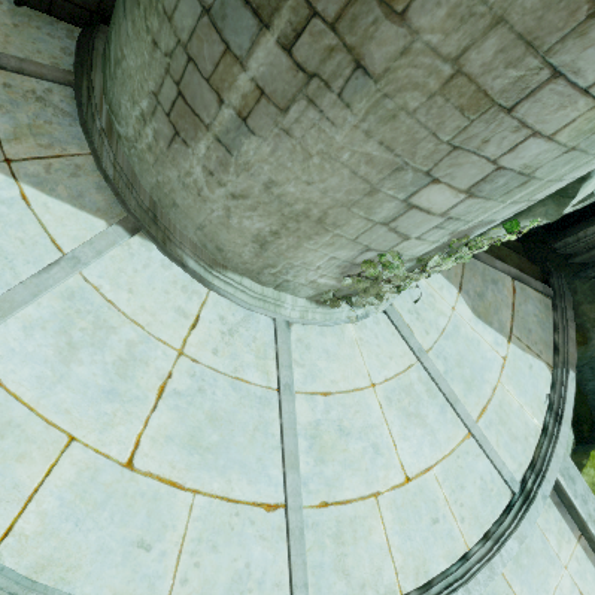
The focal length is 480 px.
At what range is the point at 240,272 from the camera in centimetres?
622

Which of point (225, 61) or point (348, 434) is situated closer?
point (225, 61)

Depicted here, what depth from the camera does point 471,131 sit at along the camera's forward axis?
162 inches

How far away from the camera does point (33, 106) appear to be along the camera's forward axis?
569 centimetres

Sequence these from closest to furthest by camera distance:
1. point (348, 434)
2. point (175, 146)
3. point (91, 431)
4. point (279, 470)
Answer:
point (91, 431) < point (175, 146) < point (279, 470) < point (348, 434)

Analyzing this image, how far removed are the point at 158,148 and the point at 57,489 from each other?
3.79 metres

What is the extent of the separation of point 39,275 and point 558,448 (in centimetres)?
879

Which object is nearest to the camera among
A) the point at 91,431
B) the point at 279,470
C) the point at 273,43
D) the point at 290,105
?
the point at 273,43

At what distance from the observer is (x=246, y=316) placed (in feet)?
20.6

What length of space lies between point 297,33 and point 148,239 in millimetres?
3023

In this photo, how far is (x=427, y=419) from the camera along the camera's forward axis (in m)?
7.46

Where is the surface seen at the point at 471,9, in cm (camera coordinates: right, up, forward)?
(109, 182, 339)

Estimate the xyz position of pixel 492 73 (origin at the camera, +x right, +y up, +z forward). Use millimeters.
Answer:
(1340, 1545, 3684)

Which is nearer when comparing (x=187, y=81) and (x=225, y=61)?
(x=225, y=61)

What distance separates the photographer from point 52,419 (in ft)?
14.7

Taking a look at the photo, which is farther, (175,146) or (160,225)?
(160,225)

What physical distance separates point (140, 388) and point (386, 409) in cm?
368

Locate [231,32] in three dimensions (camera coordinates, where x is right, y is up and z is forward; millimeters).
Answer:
(-575, 2189, 4164)

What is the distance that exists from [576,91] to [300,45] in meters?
2.02

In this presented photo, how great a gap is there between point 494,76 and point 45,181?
15.2 ft

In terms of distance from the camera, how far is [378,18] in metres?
3.59

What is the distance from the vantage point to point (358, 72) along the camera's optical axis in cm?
389

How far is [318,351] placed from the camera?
6.76 metres
